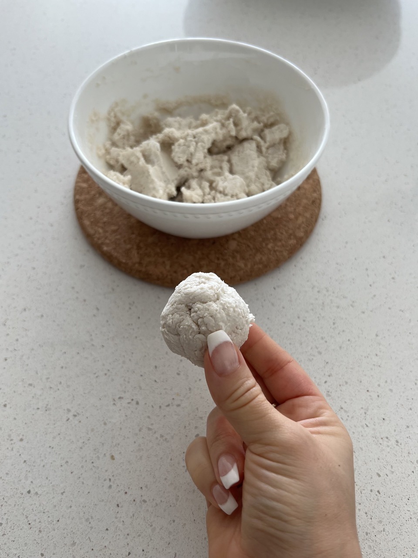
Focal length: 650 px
farther one between the raw dough located at (197, 154) and the spot at pixel (273, 430) - the raw dough located at (197, 154)
farther one between the bowl rim located at (210, 204) and the round cork coaster located at (194, 253) - the round cork coaster
farther one between the spot at pixel (400, 338) and the white ceramic bowl located at (200, 79) - the white ceramic bowl located at (200, 79)
camera depth of the spot at pixel (10, 277) - 47 cm
